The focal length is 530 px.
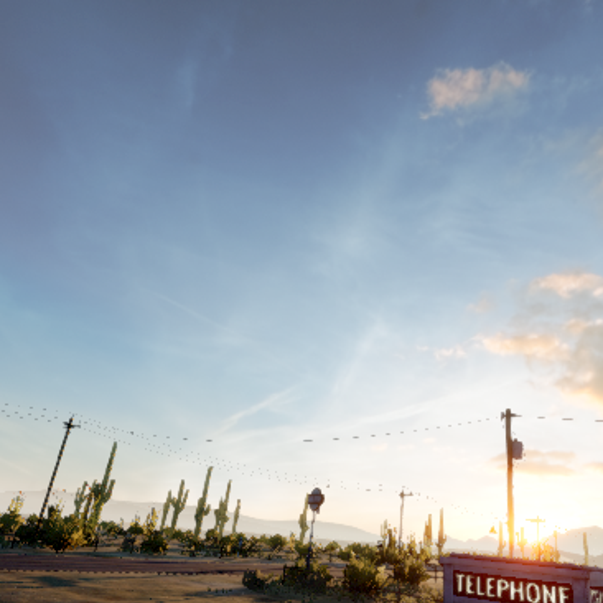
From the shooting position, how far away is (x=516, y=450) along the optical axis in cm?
2091

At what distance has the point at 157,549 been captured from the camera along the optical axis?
3842 cm

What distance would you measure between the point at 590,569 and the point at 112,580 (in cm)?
2312

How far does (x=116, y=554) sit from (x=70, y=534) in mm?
4157

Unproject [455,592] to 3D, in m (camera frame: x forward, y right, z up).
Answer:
(3.49, 1.09, -2.05)

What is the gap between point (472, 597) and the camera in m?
3.39

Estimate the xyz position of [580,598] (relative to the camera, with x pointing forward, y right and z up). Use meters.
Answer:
(2.92, 1.68, -1.81)

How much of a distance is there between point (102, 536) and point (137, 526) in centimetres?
1218

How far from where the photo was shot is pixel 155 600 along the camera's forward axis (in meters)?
18.0

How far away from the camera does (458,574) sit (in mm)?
3520

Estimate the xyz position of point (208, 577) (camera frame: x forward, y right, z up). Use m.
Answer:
(26.83, -4.50, -14.30)

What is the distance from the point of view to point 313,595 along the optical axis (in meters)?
22.8

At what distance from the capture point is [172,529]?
6495 cm

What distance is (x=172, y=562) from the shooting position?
32837mm

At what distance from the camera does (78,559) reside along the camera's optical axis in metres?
29.1
